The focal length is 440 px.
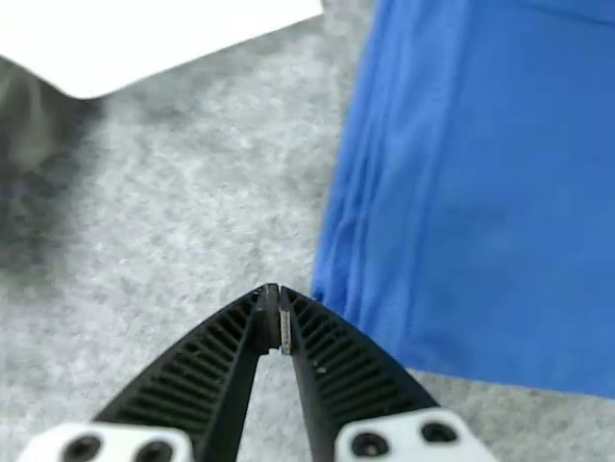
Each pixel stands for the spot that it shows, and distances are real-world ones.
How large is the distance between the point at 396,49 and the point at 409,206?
0.152 feet

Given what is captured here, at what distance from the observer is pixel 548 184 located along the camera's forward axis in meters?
0.137

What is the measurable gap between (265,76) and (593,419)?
19.0 centimetres

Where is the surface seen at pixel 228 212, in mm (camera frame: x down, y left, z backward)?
(-4, 23, -145)

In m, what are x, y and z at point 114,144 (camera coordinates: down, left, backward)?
(-0.025, 0.056, -0.136)

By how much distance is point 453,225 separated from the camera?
0.142 m

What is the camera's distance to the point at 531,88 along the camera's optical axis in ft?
0.415

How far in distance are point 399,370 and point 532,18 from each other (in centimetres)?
10.1

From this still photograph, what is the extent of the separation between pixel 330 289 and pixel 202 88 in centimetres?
7.7

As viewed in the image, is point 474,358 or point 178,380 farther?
point 474,358

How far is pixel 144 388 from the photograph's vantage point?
0.288 ft

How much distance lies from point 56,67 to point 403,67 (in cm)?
8.9

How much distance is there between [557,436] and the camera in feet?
0.609

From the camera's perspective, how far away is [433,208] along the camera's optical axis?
140mm

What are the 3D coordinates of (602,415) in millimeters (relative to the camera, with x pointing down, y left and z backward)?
(79, -127, -181)

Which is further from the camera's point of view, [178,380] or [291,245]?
[291,245]

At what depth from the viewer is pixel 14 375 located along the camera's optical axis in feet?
0.570

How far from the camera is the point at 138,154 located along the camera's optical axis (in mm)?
138

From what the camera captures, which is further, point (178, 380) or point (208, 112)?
point (208, 112)

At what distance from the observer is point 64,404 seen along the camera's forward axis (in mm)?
179
